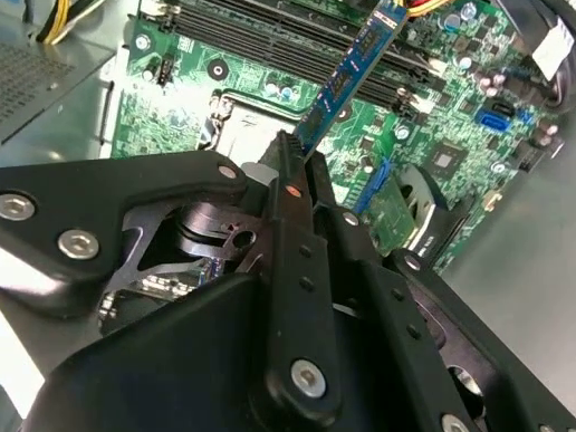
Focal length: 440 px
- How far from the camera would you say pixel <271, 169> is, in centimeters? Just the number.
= 14.1
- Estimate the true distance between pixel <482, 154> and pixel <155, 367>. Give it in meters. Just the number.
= 0.259
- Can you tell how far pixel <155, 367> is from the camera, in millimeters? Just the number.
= 64
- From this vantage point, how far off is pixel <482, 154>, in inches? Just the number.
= 10.8
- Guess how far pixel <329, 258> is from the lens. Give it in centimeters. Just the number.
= 11.7
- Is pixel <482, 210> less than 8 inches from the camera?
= No.
